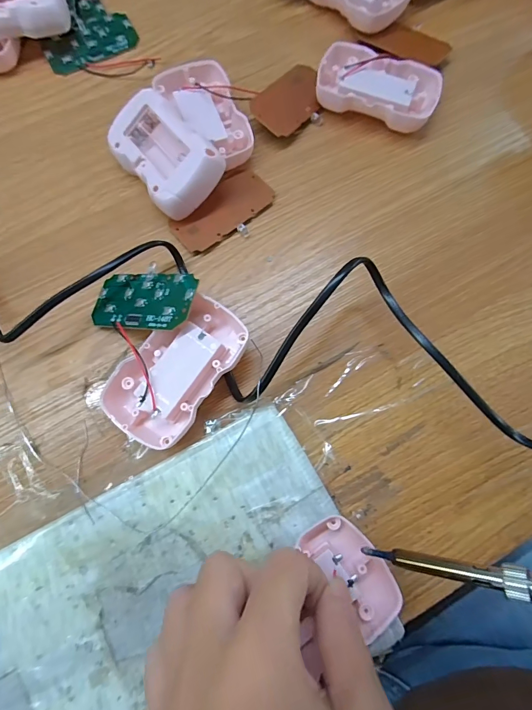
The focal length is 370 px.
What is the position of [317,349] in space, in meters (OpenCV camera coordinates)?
(0.033, -0.004, 0.239)

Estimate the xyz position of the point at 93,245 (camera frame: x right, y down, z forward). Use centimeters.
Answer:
(-11.7, -7.4, 25.2)

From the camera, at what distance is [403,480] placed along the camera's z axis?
218mm

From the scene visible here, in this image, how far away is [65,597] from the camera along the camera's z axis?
0.20m

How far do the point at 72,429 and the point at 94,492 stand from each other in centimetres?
4.0

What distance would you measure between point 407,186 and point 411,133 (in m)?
0.04

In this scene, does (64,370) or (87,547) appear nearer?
(87,547)

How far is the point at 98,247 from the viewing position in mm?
252

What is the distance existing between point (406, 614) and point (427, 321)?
170 millimetres

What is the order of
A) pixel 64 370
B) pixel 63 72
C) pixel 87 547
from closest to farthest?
pixel 87 547
pixel 64 370
pixel 63 72

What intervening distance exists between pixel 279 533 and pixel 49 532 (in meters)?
0.13

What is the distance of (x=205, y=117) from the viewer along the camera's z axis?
0.27m

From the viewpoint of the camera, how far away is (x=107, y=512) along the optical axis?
207 millimetres

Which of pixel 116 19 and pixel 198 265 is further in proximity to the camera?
pixel 116 19

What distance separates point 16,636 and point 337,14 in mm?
482

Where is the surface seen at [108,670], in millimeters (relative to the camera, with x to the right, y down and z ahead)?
(-79, 158, 187)

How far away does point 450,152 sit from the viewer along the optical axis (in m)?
0.28

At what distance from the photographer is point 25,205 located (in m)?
0.27

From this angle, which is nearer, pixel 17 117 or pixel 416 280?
pixel 416 280

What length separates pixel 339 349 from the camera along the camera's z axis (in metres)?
0.24

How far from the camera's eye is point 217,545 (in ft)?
0.67

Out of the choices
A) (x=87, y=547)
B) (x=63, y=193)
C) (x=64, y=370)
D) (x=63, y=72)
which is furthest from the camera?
(x=63, y=72)

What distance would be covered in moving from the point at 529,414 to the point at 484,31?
31.2cm
